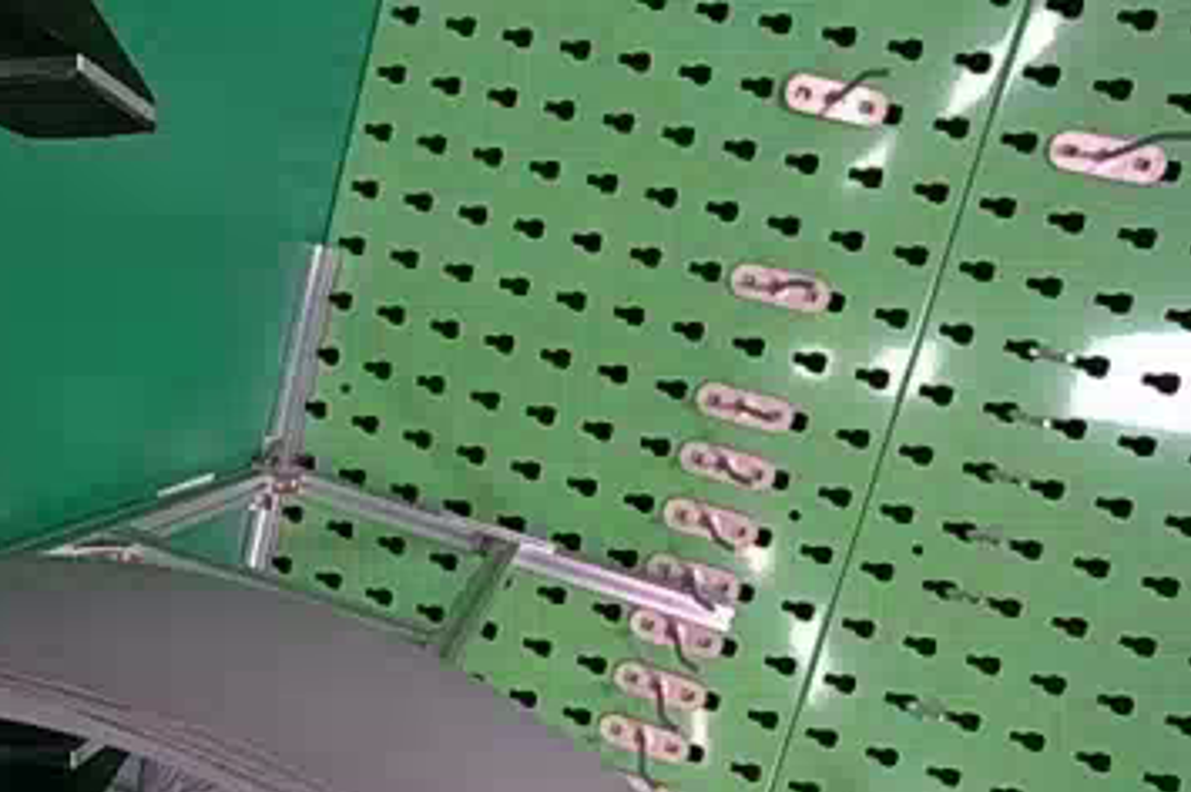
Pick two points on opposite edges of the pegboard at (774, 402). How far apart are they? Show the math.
Real size ≈ 61.4 cm
Edges: (313, 402), (1071, 402)
Apparent size = 1071 - 313 = 758 px
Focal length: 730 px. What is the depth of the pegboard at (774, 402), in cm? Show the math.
Distance from the camera = focal length × real size / apparent size = 730 × 61.4 / 758 = 59.1 cm
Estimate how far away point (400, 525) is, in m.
0.621
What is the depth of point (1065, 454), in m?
0.551
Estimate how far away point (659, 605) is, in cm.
58.9
